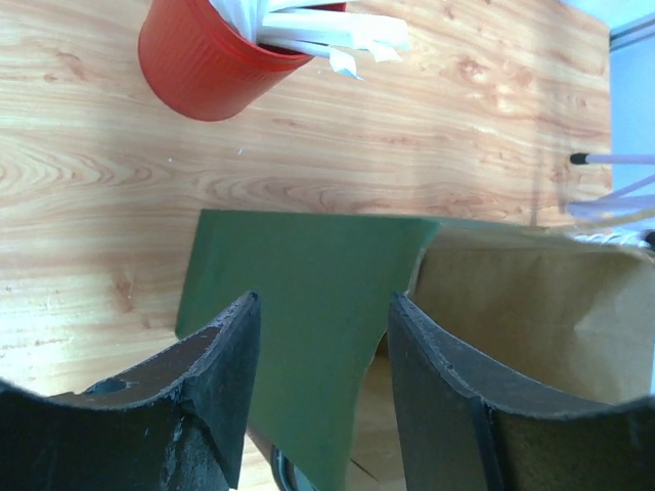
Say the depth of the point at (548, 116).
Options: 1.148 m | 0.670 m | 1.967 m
0.670 m
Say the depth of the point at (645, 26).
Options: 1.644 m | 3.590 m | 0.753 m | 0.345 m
0.753 m
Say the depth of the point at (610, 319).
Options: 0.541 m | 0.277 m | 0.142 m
0.277 m
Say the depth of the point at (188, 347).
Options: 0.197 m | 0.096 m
0.096 m
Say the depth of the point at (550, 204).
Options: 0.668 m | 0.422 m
0.668 m
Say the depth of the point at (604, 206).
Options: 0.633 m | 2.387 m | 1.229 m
0.633 m
